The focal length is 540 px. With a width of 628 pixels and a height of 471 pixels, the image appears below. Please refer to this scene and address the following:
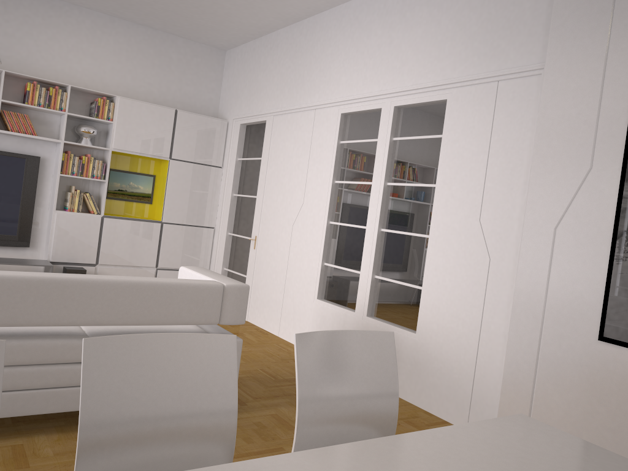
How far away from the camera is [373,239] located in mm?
4754

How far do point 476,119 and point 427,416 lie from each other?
2.20 meters

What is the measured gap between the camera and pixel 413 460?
1.48 metres

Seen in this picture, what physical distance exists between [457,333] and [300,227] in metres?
2.28

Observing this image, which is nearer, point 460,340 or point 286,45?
point 460,340

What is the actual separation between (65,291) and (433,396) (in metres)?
2.65

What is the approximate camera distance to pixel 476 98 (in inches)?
157

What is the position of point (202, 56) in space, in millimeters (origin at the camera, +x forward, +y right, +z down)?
(7540, -1544, -2321)

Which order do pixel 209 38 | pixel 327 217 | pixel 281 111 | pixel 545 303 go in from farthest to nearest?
pixel 209 38, pixel 281 111, pixel 327 217, pixel 545 303

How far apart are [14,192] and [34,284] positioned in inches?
160

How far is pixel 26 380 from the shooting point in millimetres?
2802

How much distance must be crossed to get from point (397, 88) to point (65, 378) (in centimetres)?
335

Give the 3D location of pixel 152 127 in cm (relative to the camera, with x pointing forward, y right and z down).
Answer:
(684, -203, -121)

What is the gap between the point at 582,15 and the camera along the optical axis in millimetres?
3189

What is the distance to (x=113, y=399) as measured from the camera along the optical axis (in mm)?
1526

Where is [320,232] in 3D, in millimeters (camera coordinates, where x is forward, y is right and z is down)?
(5417, 64, 86)

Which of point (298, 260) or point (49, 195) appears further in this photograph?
point (49, 195)

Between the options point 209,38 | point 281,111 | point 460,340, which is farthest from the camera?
point 209,38

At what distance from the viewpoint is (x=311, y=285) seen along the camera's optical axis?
546 cm

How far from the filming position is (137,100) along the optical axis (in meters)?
6.73

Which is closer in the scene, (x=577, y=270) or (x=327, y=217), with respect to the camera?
(x=577, y=270)

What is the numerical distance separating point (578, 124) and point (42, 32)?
5.99 m

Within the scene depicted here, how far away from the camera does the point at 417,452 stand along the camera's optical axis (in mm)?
1528
